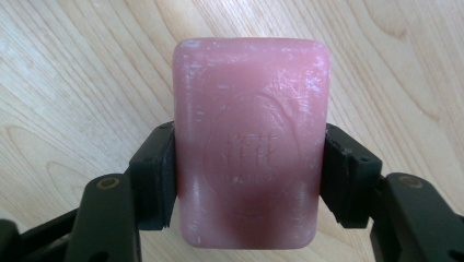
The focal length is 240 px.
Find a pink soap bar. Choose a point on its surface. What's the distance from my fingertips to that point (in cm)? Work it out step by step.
Where the fingertips would meet: at (250, 149), depth ≈ 11.2 cm
Pink soap bar: at (252, 81), depth ≈ 7.2 cm
Forward = object depth − fingertip depth = 7.2 − 11.2 = -4.0 cm
Right of the fingertips ≈ -0.3 cm
Down from the fingertips ≈ -2.4 cm
Total distance = √(forward² + right² + down²) = √((-4.0)² + (-0.3)² + (-2.4)²) = 4.7 cm
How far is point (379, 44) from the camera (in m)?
0.137
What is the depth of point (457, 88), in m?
0.146
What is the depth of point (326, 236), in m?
0.172
